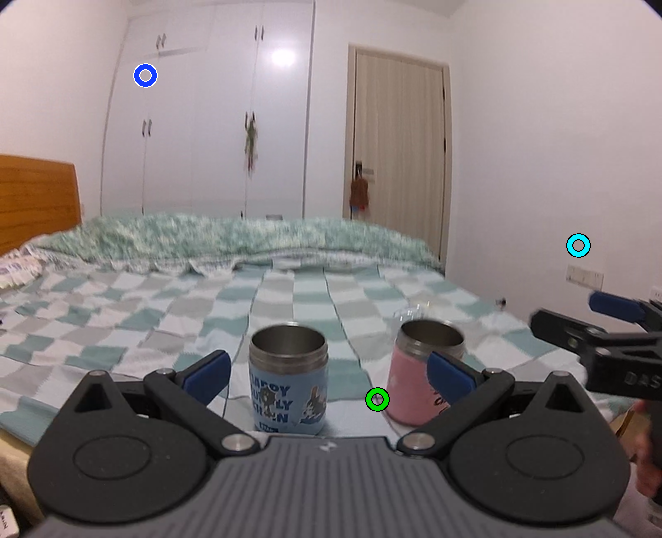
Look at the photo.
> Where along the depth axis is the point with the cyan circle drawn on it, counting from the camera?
4 feet
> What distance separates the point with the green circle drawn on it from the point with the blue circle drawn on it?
9 feet
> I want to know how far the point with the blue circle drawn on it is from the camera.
6 feet
